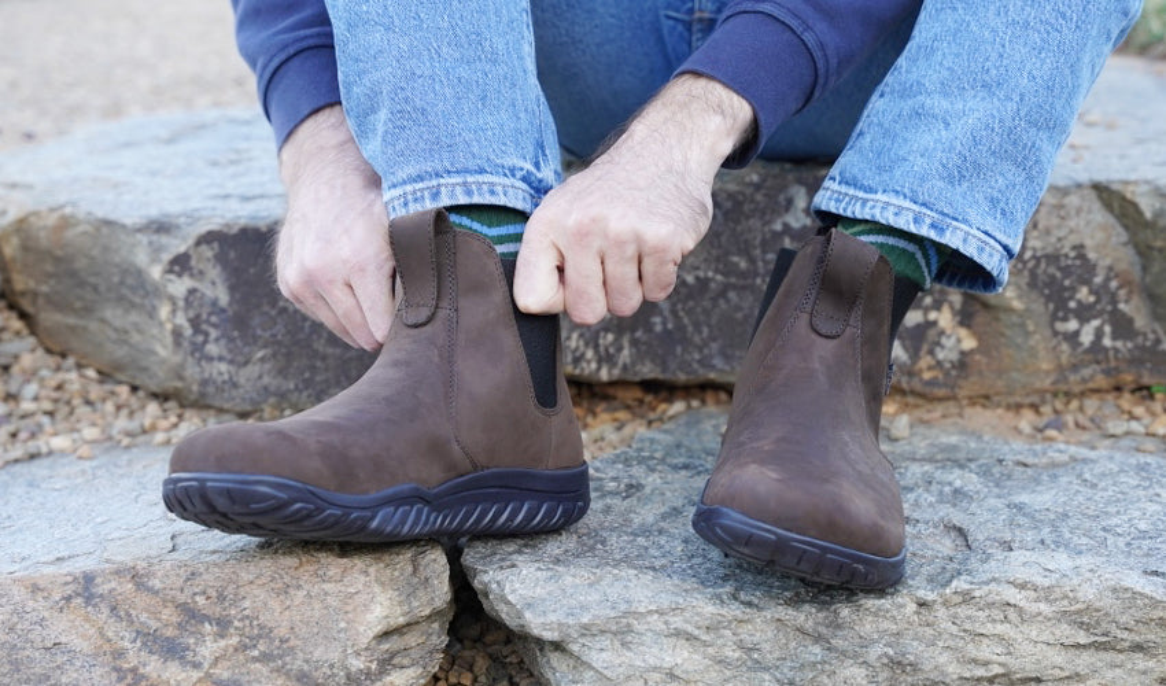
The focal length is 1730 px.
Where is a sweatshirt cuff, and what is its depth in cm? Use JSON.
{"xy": [757, 72], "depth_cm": 129.8}
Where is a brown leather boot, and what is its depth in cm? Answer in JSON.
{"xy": [406, 424], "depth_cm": 122.0}
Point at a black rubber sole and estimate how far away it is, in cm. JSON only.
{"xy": [384, 506], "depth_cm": 120.0}
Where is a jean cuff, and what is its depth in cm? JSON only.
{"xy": [925, 222], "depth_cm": 124.8}
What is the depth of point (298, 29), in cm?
142.6
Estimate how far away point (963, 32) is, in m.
1.270
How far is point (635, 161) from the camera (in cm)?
125.0
